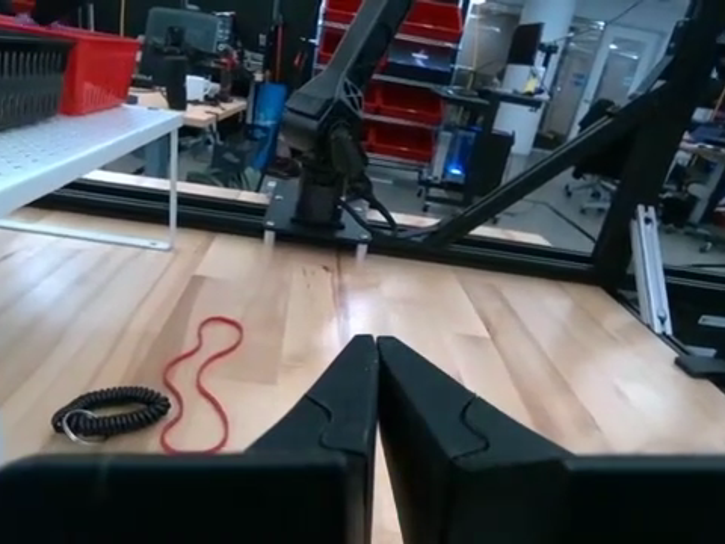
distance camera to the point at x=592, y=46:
382.1 cm.
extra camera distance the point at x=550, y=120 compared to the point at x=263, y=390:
368.1 cm.
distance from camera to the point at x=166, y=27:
221.5 cm.
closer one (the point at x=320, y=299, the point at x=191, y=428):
The point at x=191, y=428.
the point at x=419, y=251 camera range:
58.9 cm.
